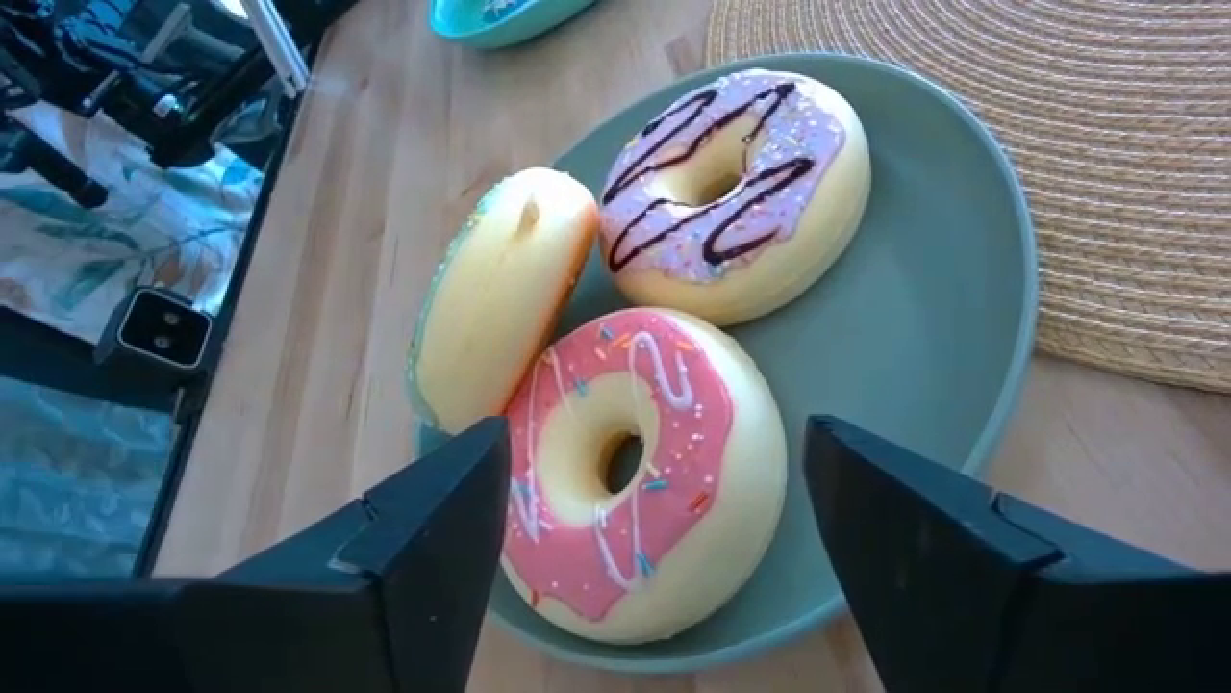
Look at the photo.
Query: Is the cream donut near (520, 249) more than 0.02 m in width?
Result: yes
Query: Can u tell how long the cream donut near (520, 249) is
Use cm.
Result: about 8 cm
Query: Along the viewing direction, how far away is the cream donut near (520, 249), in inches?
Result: about 6 in
